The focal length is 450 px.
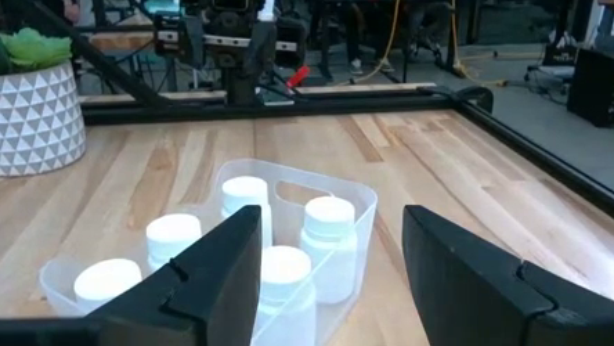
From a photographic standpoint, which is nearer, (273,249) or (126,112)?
(273,249)

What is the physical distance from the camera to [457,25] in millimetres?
4270

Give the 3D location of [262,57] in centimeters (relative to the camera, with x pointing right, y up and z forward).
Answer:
(-5.5, 14.1, 54.1)

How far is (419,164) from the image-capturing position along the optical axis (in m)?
0.581

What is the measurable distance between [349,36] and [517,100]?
1.459 meters

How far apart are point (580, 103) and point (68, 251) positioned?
3551 millimetres

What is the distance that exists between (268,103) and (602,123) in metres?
3.002

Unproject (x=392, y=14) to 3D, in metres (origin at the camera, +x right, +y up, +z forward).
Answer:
(0.722, 1.346, 3.771)

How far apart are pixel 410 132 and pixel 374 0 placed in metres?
3.152

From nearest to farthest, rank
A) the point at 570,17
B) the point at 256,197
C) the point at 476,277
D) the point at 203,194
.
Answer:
1. the point at 476,277
2. the point at 256,197
3. the point at 203,194
4. the point at 570,17

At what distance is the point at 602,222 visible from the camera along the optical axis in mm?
451

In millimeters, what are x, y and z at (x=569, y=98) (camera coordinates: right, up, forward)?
(1942, 550, 3318)

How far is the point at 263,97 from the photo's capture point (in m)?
0.797

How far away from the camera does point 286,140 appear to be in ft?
2.150

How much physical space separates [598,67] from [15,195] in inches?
136.69

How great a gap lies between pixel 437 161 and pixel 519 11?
4500 mm

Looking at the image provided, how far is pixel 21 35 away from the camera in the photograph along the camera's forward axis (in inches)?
21.03

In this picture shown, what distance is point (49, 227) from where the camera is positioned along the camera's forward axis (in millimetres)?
439

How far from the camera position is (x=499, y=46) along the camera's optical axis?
15.431 feet

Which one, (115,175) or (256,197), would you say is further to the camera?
(115,175)

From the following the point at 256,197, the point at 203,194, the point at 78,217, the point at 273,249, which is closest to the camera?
the point at 273,249

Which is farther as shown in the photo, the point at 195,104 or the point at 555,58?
the point at 555,58

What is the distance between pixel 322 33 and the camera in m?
3.728
